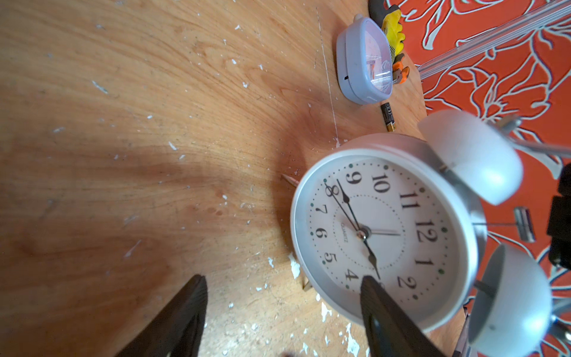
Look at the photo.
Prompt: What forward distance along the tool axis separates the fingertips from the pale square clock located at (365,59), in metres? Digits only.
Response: 0.206

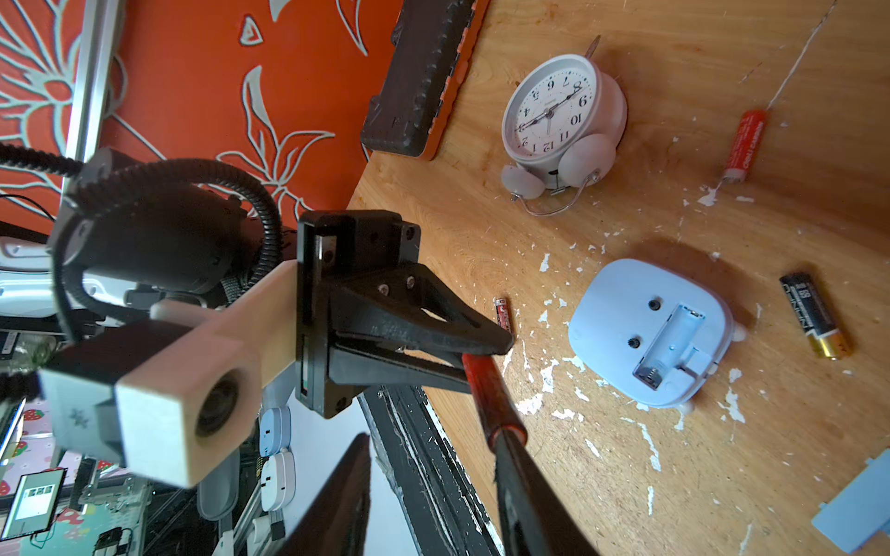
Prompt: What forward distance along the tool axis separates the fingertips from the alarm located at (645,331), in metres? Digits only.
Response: 0.123

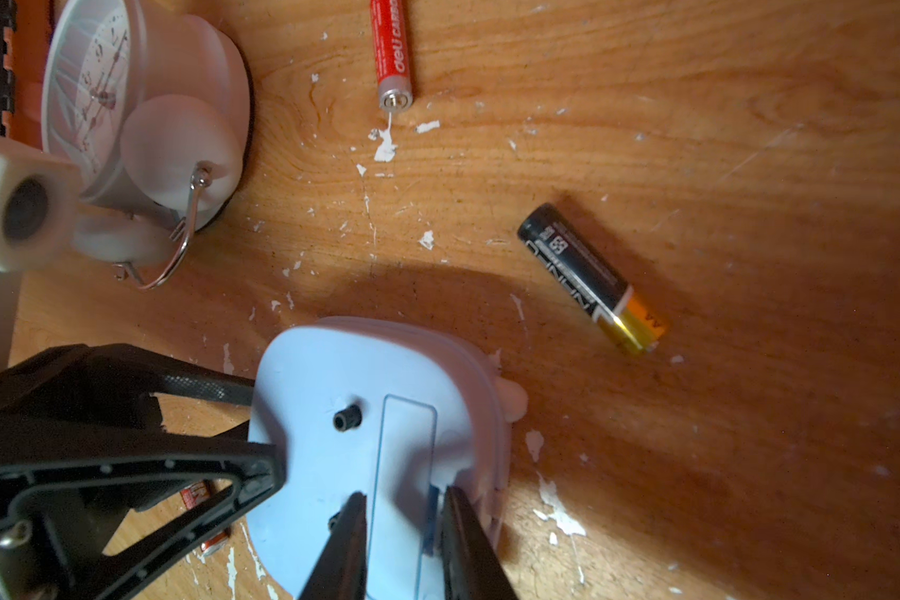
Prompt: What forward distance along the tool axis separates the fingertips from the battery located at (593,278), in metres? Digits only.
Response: 0.033

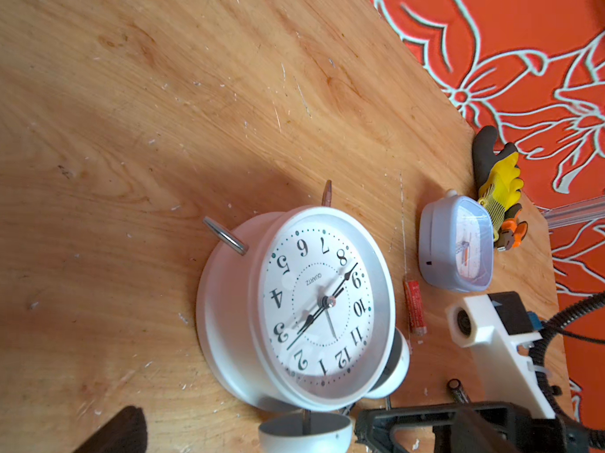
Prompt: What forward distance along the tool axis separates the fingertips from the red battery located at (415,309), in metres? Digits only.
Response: 0.171

